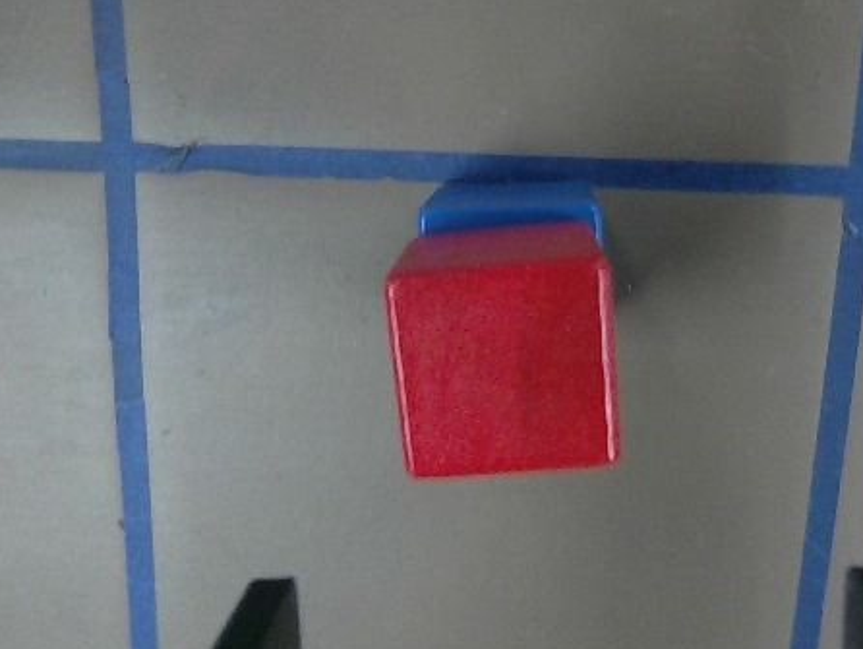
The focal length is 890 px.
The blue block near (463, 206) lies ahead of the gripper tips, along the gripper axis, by 8.8cm.
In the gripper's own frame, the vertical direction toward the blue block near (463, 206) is up.
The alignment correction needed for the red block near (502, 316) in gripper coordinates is 1.2cm to the left and 4.5cm up.
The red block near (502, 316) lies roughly 6.2cm from the fingertips.
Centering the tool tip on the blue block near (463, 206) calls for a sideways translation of 2.2cm to the left.
